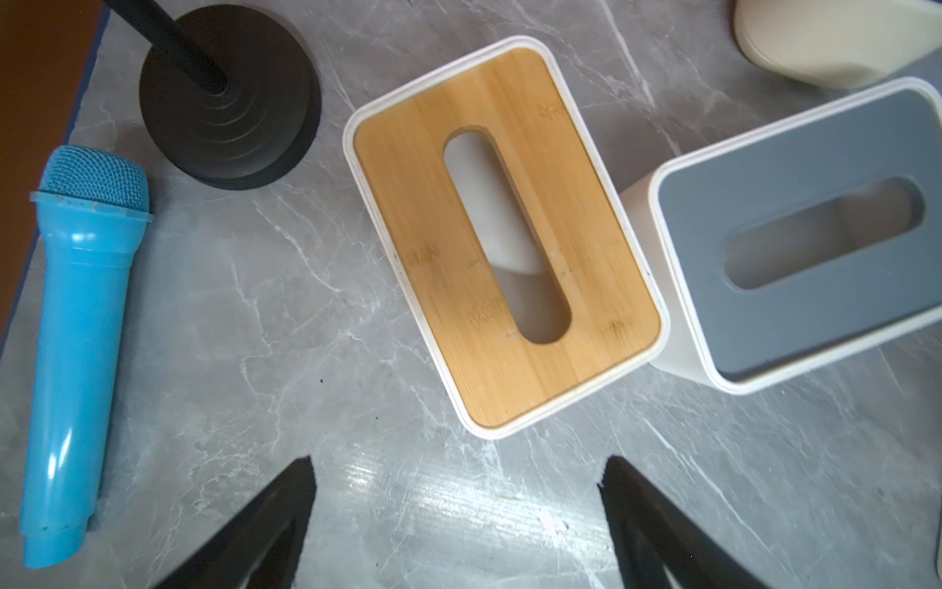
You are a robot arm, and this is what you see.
move to the wood lid in tool frame = right 31 mm, up 14 mm, forward 165 mm
the blue microphone depth along approach from the fingertips = 99 mm
the blue microphone horizontal offset from tool tip = left 225 mm
